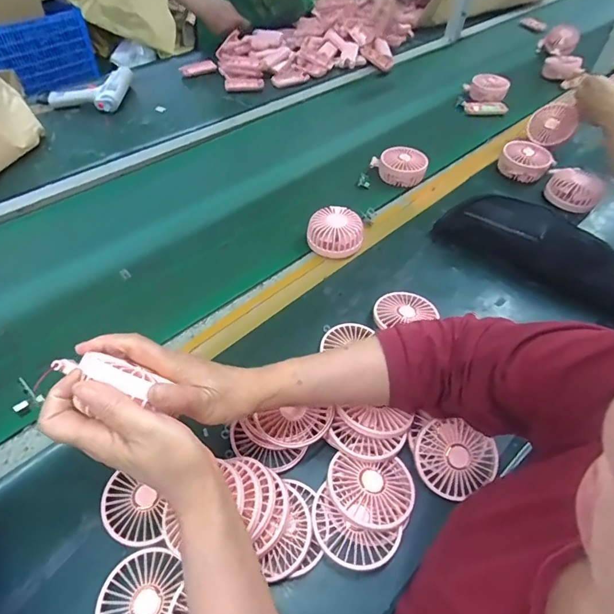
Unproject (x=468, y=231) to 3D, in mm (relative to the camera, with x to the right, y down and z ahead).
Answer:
(256, -120, 681)

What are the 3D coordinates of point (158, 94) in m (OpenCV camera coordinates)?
(-0.379, -0.540, 1.048)

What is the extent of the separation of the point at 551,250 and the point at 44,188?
33.66 inches

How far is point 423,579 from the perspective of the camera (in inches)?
12.92

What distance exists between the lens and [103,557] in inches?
15.77

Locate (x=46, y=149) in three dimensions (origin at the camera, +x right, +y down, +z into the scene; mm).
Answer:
(-539, -326, 842)

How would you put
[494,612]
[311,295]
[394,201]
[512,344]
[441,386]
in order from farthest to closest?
[394,201] > [311,295] > [441,386] > [512,344] > [494,612]

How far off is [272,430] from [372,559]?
6.05 inches

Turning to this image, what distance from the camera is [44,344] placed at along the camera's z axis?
21.62 inches

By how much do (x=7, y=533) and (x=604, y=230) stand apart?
0.957 m

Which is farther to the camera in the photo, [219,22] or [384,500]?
[219,22]

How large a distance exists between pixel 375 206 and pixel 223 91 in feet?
1.875

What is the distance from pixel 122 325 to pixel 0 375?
15.8 cm

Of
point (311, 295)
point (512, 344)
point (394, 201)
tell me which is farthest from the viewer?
point (394, 201)

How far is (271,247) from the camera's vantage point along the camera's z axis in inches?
28.38

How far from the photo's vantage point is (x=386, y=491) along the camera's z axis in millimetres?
427

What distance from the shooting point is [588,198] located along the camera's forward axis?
749 millimetres

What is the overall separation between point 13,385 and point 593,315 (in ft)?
2.627

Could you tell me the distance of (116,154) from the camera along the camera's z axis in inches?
32.75

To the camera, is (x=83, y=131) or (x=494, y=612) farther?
(x=83, y=131)

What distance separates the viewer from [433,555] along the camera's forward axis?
1.125ft

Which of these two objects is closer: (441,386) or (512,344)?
(512,344)

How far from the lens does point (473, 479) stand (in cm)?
45.9
